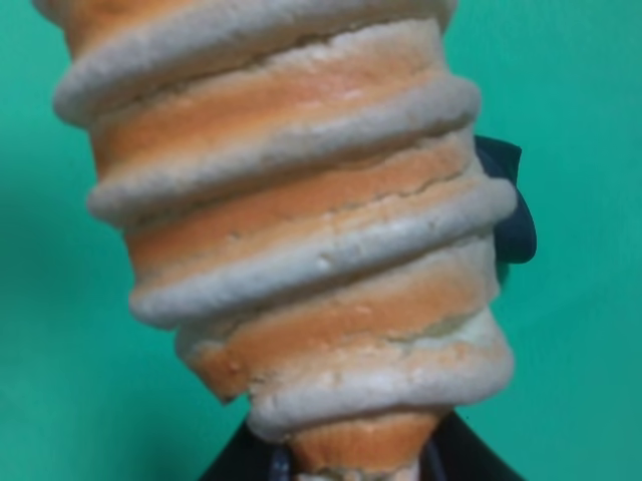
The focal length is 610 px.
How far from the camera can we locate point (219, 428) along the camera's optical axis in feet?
1.042

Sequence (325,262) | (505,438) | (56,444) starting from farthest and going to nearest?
1. (505,438)
2. (56,444)
3. (325,262)

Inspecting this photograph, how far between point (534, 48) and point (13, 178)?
0.305 m

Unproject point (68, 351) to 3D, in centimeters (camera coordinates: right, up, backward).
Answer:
(-12.4, -5.3, -30.0)

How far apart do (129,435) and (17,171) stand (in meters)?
0.140

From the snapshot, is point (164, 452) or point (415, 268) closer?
point (415, 268)

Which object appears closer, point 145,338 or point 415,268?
point 415,268

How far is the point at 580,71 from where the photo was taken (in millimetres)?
389

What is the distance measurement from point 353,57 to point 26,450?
0.290 m

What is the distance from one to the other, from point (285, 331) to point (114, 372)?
0.839 ft

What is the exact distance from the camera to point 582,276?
1.256 ft

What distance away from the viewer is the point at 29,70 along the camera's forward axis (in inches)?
11.78

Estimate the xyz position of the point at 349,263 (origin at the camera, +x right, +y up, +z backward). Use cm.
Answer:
(0.3, -0.3, -7.2)

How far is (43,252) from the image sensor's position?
0.978 feet

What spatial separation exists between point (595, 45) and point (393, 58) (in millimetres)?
372

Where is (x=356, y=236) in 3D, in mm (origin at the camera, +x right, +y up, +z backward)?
(4, 1, -72)

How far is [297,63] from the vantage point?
72mm

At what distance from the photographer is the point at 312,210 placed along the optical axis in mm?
75

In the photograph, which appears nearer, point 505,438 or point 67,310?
point 67,310

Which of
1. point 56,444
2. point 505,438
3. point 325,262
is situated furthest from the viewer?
point 505,438

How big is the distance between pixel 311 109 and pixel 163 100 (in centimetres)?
1.9

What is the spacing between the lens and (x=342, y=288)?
0.075m

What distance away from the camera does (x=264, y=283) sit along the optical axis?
73 mm
